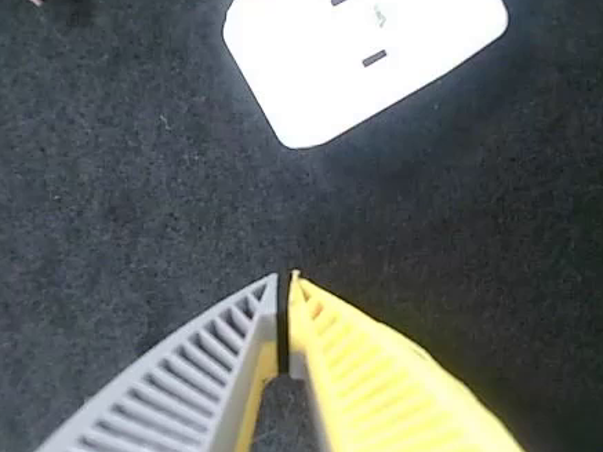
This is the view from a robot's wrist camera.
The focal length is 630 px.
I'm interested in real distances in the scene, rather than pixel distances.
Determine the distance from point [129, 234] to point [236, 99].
3.8 centimetres
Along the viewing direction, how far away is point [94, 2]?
14.4 centimetres
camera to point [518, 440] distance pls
13.0 centimetres
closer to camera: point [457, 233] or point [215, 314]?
point [215, 314]
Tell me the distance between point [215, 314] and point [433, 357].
4.9 centimetres
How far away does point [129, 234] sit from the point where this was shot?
14.1 centimetres
